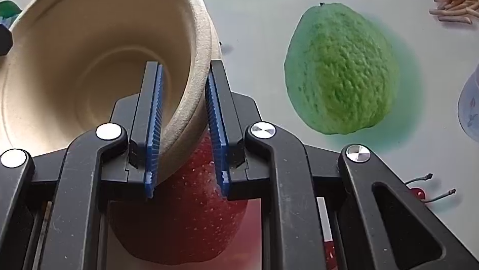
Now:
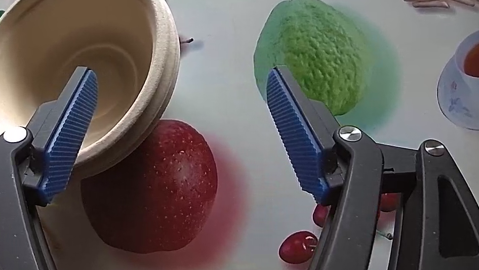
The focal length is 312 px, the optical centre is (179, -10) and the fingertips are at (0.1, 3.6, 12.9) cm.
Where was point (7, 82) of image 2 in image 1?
[25, 83]
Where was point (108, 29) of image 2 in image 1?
[139, 29]
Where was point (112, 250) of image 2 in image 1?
[140, 262]
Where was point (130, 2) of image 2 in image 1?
[165, 1]
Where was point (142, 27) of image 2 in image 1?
[177, 29]
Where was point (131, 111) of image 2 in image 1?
[178, 116]
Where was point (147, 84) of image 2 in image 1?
[191, 87]
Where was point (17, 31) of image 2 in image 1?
[41, 25]
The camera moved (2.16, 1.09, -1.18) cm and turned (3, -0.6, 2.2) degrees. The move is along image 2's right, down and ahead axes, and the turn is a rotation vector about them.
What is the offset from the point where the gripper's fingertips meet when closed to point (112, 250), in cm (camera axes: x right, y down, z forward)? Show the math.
Same point in image 1: (140, 262)
Lens distortion: too large to triangulate
Estimated depth ≈ 12.4 cm
Right of the camera ≈ -3.7 cm
Down from the camera ≈ 14.2 cm
Offset = (right, down, depth) - fingertips = (-3.7, 14.2, 12.4) - (0.1, 3.6, 12.9) = (-3.8, 10.6, -0.5) cm
Between the fingers? no
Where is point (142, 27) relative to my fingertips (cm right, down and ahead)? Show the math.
Same point in image 1: (177, 29)
Lens distortion: small
With the camera's turn undone = (177, 29) rotated by (-3, 0.6, -2.2) degrees = (182, 46)
Shift in x = 182 - 142 = 40 px
Pixels from centre = 182 - 179 = 3 px
Depth = (focal length * move right - pixels from centre * move ahead) / shift = (312 * 2.16 - 3 * (-1.18)) / 40 = (673.92 - (-3.54)) / 40 = 677.46 / 40 = 16.9 cm
Right of the camera = (x - centre x) * depth / focal length = (142 - 179) * 16.9 / 312 = -2.0 cm
Down from the camera = (y - centre y) * depth / focal length = (27 - (-10)) * 16.9 / 312 = 2.0 cm
Offset = (right, down, depth) - fingertips = (-2.0, 2.0, 16.9) - (0.1, 3.6, 12.9) = (-2.1, -1.6, 4.0) cm
Between the fingers? no
